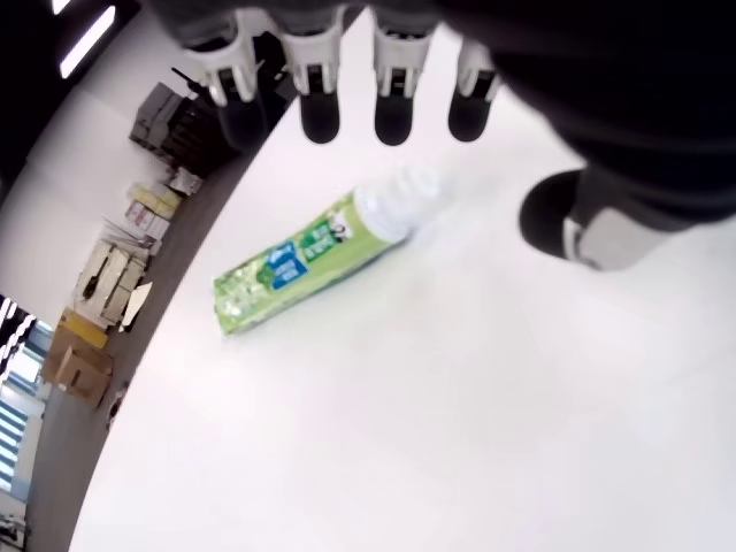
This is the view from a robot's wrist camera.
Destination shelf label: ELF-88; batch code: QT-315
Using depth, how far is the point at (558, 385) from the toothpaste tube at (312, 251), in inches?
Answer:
The distance is about 4.3in.
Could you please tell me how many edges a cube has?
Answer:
Twelve edges
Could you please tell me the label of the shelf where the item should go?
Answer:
The item should go to the shelf labelled ELF-88.
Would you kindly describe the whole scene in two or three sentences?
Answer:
A green tube with a white cap and a blue patch on its label lies on a white surface. Black and light grey robotic fingers reach in from the top and right of the view. In the background on the left there is a room with a grey floor, cardboard boxes and other stored items.
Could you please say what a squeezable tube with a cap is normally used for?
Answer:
Storing and dispensing paste or cream
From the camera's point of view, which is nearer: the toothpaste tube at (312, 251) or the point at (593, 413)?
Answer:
Should be the point at (593, 413).
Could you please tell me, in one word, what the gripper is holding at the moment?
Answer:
Nothing
